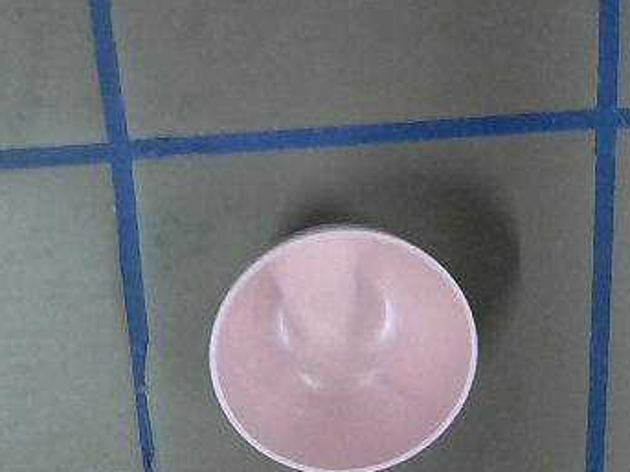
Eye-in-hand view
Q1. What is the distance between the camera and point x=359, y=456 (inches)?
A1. Roughly 16.2 inches.

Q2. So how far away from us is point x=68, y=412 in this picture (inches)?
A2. The camera is 17.4 inches from point x=68, y=412.

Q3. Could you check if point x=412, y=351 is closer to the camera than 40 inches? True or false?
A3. true

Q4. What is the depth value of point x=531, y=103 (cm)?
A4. 40.5 centimetres, roughly.

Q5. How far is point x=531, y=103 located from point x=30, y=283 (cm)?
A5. Approximately 25.9 centimetres.

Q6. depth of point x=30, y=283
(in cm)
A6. That's 42.1 centimetres.

